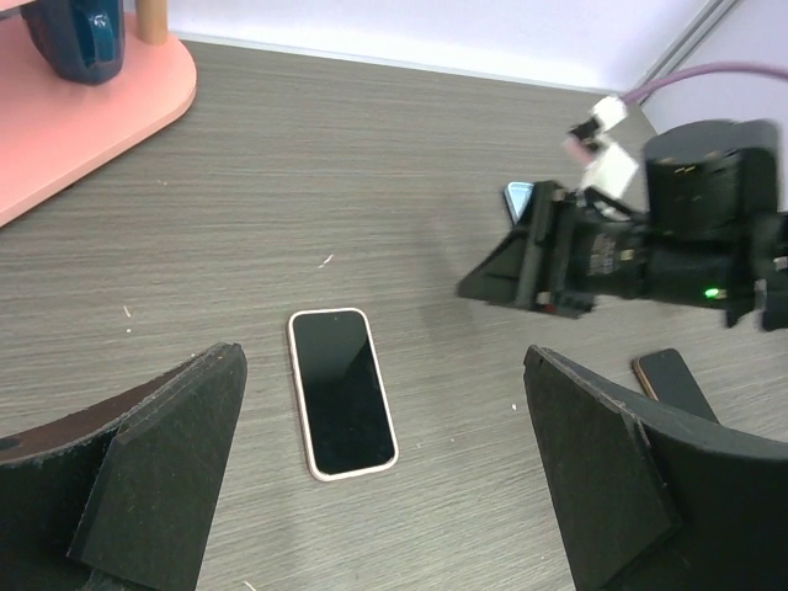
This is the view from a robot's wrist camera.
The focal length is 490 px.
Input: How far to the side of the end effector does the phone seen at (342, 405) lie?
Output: left: 0.040 meters
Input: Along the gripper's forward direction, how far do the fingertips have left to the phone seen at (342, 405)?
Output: 0.113 meters
